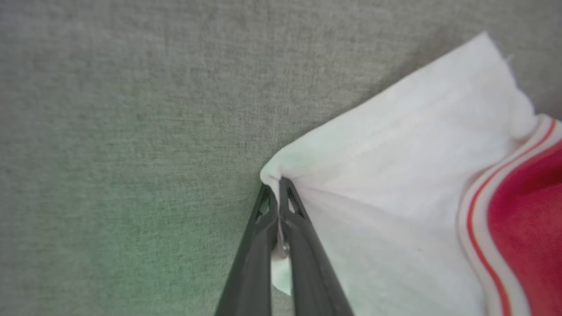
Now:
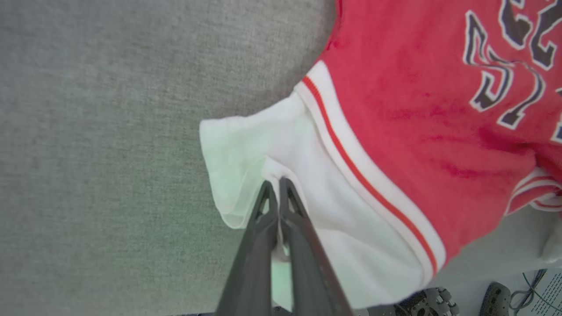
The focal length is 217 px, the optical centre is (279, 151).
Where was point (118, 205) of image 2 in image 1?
out of view
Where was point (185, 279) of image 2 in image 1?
out of view
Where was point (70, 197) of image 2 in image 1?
out of view
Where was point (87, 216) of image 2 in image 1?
out of view
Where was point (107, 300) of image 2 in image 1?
out of view
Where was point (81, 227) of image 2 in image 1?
out of view
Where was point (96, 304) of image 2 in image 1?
out of view
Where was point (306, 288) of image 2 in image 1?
on the gripper
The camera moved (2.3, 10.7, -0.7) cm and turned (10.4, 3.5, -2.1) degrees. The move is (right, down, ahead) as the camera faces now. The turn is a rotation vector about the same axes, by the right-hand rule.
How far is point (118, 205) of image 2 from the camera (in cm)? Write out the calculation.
Same point in image 1: out of view, so can't triangulate
Estimated depth ≈ 10.1 cm
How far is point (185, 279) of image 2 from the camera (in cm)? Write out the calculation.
Same point in image 1: out of view, so can't triangulate
Estimated depth ≈ 11.8 cm
